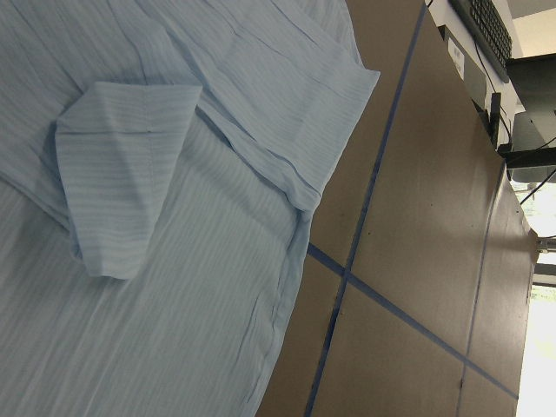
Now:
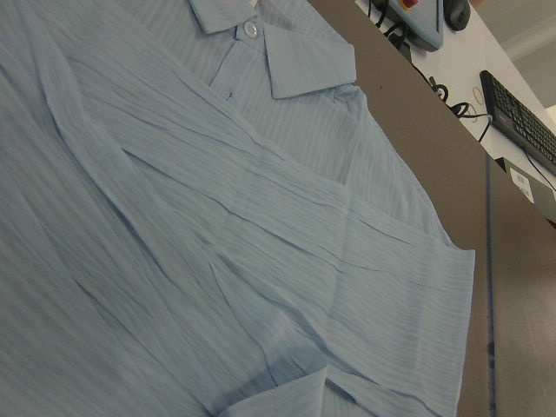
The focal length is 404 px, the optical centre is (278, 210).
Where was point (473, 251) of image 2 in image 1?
[378, 72]
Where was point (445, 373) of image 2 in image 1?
[322, 158]
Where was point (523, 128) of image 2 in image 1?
[479, 15]
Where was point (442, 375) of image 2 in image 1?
[319, 158]
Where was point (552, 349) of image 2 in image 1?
[435, 193]
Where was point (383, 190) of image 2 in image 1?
out of view
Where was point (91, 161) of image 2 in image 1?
out of view
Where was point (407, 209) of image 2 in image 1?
[322, 12]
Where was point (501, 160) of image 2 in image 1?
[443, 27]
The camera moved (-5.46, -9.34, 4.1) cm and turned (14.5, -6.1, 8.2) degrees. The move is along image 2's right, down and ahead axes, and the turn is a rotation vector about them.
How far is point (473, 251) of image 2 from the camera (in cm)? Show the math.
Match in image 1: (378, 72)
Lens distortion: small
Corrected for the turn = (378, 72) rotated by (-14.5, 6.1, -8.2) degrees = (405, 161)
Parallax in y = 161 - 251 = -90 px
Pixels from centre = 161 - 210 = -49 px
Depth = (focal length · move down - pixels from centre · move ahead) / parallax = (404 · (-9.34) - (-49) · 4.1) / (-90) = (-3773.36 - (-200.9)) / (-90) = -3572.46 / (-90) = 39.7 cm
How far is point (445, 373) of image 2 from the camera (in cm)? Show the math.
Match in image 1: (322, 158)
Lens distortion: small
Corrected for the turn = (322, 158) rotated by (-14.5, 6.1, -8.2) degrees = (365, 252)
Parallax in y = 252 - 373 = -121 px
Pixels from centre = 252 - 210 = 42 px
Depth = (focal length · move down - pixels from centre · move ahead) / parallax = (404 · (-9.34) - 42 · 4.1) / (-121) = (-3773.36 - 172.2) / (-121) = -3945.56 / (-121) = 32.6 cm
